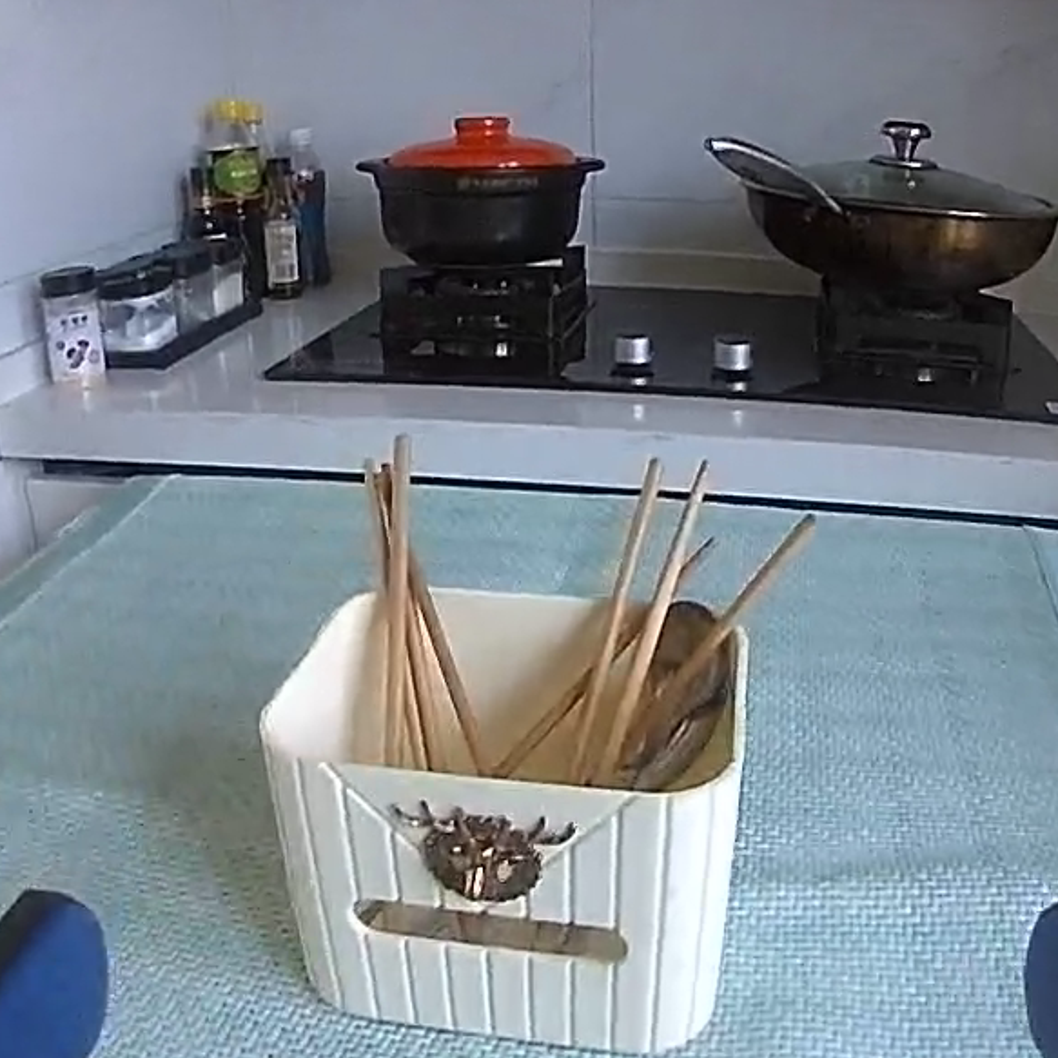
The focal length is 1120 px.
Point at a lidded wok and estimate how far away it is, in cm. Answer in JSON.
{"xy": [899, 220], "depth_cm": 90.5}
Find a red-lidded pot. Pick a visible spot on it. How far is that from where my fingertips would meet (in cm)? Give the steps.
Where the fingertips would meet: at (570, 872), depth ≈ 12.9 cm
Red-lidded pot: at (481, 193), depth ≈ 102.8 cm
Ahead = object depth - fingertip depth = 102.8 - 12.9 = 89.9 cm
Right of the fingertips ≈ -7.7 cm
Down from the fingertips ≈ -39.3 cm
Distance = √(ahead² + right² + down²) = √(89.9² + (-7.7)² + (-39.3)²) = 98.4 cm
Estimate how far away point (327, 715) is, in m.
0.418
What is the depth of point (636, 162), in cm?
131.0
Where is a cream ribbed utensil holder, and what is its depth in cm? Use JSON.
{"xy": [509, 873], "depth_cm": 35.3}
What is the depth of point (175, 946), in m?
0.435
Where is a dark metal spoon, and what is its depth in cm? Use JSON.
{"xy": [690, 674], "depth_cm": 42.6}
